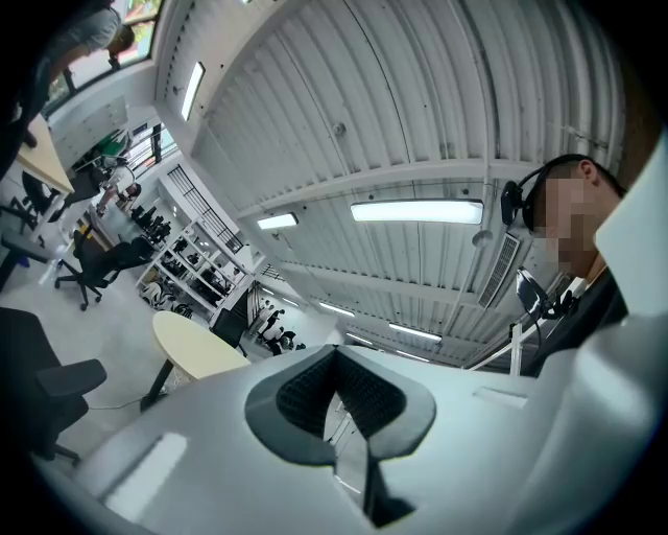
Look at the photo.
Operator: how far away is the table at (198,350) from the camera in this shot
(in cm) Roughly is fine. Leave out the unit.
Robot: 99
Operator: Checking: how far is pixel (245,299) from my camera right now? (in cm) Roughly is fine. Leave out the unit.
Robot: 731
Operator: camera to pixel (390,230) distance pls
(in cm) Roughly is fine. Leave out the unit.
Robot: 200
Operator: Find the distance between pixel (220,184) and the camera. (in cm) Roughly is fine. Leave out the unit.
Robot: 308
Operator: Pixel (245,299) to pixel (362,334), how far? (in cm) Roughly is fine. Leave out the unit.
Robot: 591
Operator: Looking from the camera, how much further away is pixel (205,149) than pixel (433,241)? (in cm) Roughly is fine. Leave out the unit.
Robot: 53
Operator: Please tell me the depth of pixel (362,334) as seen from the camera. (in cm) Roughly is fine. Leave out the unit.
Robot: 627
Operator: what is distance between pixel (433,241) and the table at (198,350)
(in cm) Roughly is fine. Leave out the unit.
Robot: 272
